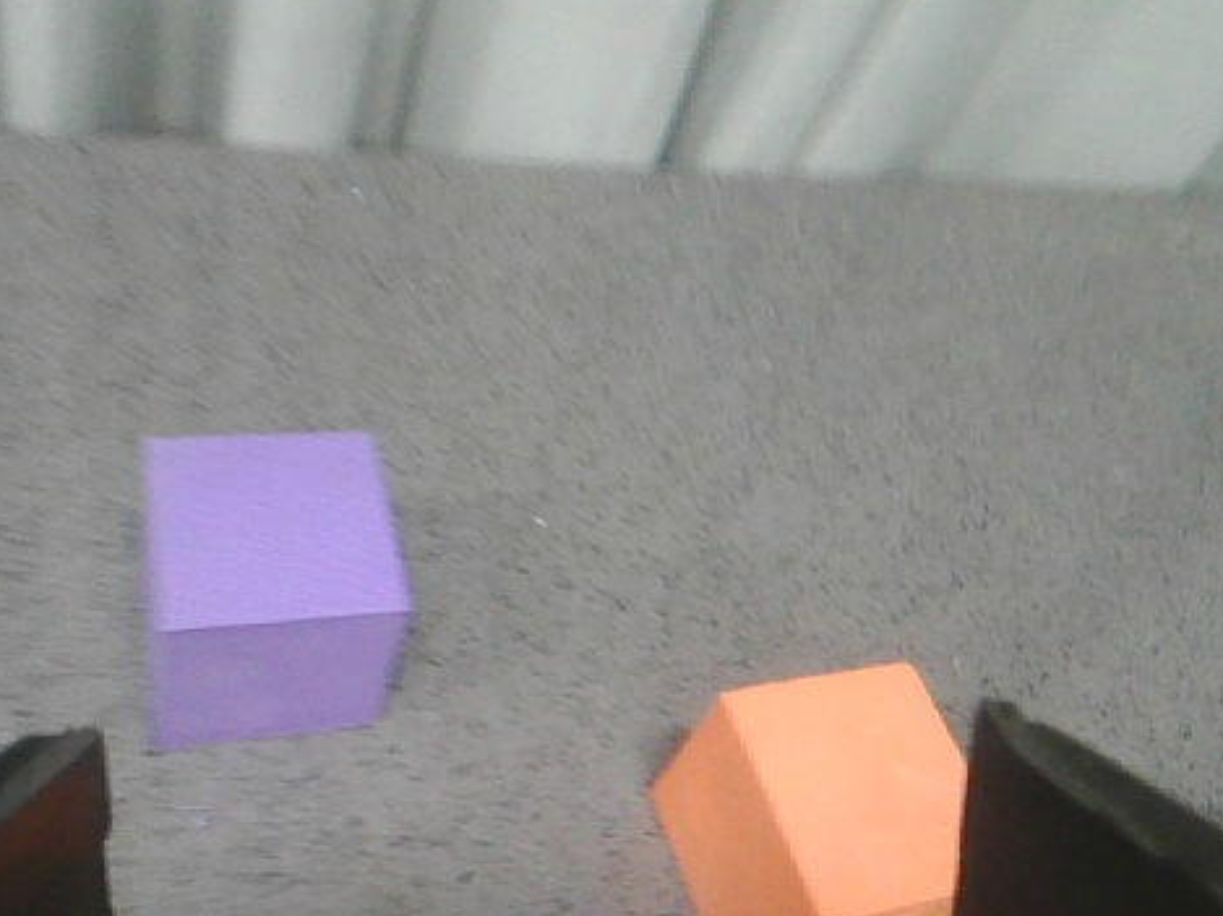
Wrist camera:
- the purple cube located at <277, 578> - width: 0.063 metres.
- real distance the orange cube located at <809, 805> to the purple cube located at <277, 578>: 0.142 metres.
